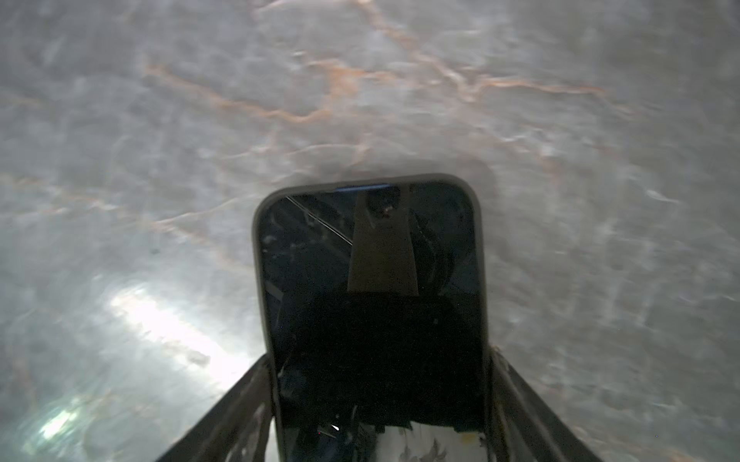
Prompt: For pixel (683,373) and pixel (241,443), which is farther from the camera?
Response: pixel (683,373)

Prompt: What is the direct line distance between pixel (372,68) and pixel (564,223), in metres? Number only.
Response: 0.088

Prompt: Checking: how far is pixel (601,395) from my camera right now, in metres? Number only.
Response: 0.101

Prompt: depth of pixel (142,357)
In metres, please. Number only.
Response: 0.097

Prompt: How far away does pixel (372,68) sit from the point where this was shot, in metres? Number only.
Response: 0.092

Prompt: how far between pixel (199,324) and pixel (683,373)
In metres, please. Number only.
Response: 0.186

Prompt: How far does pixel (199,324) lie from the point of view of this shot, in metres? Number only.
Response: 0.097

Prompt: So how far away from us is pixel (564,223) in this picture, in metres? Number only.
Response: 0.097

